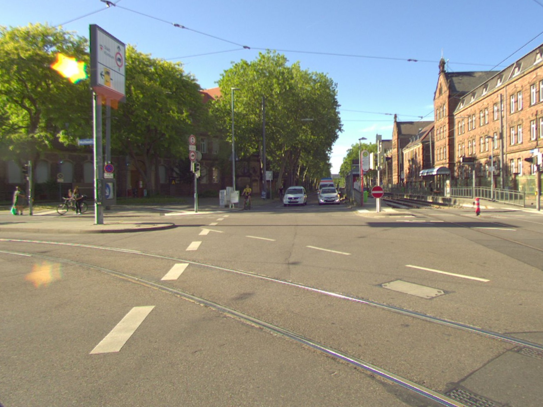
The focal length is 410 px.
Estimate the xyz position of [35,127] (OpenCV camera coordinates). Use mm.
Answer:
(-16821, -5316, 30489)

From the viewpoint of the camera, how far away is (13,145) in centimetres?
2802

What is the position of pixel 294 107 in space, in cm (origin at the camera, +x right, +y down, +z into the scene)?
(298, -1187, 5165)

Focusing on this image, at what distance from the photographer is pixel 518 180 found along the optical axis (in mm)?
39889

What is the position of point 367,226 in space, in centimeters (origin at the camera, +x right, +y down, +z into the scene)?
(378, 87, 1601)

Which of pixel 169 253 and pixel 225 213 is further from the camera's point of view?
pixel 225 213

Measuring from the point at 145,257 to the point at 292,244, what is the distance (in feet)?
11.8

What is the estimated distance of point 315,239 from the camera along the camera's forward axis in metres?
11.7

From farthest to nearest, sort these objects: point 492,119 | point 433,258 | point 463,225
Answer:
point 492,119 → point 463,225 → point 433,258

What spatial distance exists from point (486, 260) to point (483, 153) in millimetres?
56026

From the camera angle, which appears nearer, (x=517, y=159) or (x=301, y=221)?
(x=301, y=221)

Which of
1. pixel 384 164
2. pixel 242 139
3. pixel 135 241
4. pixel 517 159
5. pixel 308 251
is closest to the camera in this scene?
pixel 308 251

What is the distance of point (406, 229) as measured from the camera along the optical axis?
14489mm

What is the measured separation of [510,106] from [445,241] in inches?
1829

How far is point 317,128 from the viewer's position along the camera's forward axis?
2073 inches

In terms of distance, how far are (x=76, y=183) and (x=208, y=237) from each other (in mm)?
45851

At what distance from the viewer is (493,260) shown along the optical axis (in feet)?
25.7

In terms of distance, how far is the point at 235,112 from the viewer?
149ft

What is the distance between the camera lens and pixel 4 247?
12.2m

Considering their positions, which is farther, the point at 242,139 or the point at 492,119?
the point at 492,119

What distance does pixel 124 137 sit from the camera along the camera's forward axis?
3406 cm

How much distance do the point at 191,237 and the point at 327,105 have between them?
4509 centimetres

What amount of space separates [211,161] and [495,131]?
40081 mm
